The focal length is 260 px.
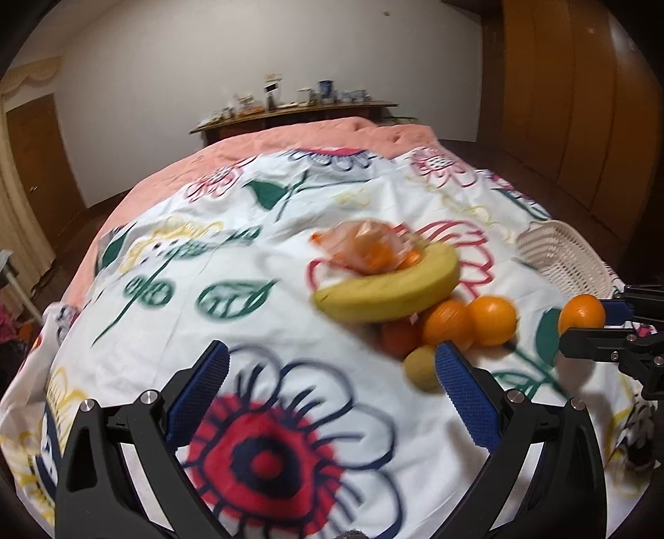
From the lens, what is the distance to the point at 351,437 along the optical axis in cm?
12.3

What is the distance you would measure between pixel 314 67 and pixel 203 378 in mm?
2973

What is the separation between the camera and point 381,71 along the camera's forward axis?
2.17 metres

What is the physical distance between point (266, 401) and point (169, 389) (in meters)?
0.08

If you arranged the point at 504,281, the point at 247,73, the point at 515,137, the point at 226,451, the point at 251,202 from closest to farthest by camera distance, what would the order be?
the point at 226,451 < the point at 504,281 < the point at 251,202 < the point at 515,137 < the point at 247,73

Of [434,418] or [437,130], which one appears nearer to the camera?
[434,418]

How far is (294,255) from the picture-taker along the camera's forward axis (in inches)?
9.99

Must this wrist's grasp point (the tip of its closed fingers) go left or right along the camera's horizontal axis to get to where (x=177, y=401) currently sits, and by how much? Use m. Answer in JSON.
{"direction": "left", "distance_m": 0.050}

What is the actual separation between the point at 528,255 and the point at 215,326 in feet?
1.47

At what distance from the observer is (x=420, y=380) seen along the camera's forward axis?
0.14 meters

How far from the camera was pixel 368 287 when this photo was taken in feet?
0.53

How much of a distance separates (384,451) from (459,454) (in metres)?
0.05

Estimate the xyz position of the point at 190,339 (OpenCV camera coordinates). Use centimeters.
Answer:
(-9.8, 4.8, 15.7)

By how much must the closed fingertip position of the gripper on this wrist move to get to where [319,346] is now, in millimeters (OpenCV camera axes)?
(-6, 14, 33)

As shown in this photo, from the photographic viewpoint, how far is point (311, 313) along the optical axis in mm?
182

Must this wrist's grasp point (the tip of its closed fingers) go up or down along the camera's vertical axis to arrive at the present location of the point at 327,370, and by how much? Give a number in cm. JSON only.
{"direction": "down", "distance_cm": 2.8}

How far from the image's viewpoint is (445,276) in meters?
0.16

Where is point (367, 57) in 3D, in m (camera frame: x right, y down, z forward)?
(0.418, -2.342, 2.041)

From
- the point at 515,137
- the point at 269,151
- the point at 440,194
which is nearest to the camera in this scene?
the point at 440,194

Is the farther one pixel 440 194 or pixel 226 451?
pixel 440 194

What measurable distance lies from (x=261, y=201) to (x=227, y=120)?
7.640ft

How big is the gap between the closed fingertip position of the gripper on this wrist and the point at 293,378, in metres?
0.04

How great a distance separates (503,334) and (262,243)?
0.829 ft

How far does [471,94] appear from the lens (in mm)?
2361

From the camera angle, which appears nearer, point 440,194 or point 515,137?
point 440,194

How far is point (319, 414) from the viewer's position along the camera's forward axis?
134 mm

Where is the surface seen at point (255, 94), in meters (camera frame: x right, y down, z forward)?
(-0.780, -1.902, 2.172)
